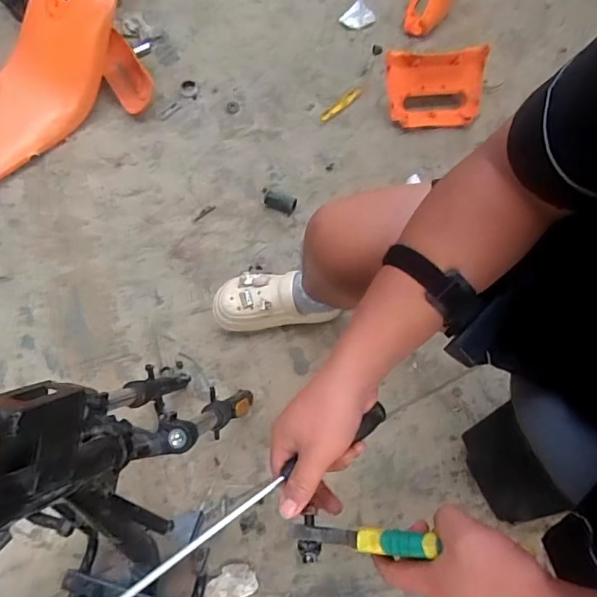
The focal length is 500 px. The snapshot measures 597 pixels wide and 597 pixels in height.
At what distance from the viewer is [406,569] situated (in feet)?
1.36

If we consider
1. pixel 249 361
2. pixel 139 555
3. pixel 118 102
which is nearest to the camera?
pixel 139 555

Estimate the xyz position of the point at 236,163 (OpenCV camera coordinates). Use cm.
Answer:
(-15.5, -33.7, 124.4)

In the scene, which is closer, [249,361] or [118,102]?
[249,361]

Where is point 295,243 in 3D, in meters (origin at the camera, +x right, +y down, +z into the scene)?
(-0.006, -0.126, 1.132)

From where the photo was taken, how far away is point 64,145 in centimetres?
130.1

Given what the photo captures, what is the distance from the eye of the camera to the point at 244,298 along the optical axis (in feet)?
3.25

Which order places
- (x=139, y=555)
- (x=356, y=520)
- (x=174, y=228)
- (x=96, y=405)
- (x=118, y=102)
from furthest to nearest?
(x=118, y=102)
(x=174, y=228)
(x=356, y=520)
(x=139, y=555)
(x=96, y=405)

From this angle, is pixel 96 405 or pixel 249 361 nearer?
pixel 96 405

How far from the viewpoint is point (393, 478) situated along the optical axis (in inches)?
35.92

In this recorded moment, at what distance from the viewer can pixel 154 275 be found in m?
1.12

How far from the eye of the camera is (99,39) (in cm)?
130.2

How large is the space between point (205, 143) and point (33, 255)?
499 mm

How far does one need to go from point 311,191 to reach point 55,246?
2.029ft

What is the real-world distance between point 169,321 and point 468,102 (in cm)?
92.0

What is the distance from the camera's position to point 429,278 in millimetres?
428

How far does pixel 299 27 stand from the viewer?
4.854ft

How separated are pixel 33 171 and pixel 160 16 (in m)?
0.61

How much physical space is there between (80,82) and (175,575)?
1.23 metres

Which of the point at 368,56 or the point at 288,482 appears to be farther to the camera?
the point at 368,56

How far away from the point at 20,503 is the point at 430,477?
697 millimetres

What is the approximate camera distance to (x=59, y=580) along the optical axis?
2.842 ft

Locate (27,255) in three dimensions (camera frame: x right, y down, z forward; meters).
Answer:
(-0.635, -0.100, 1.169)
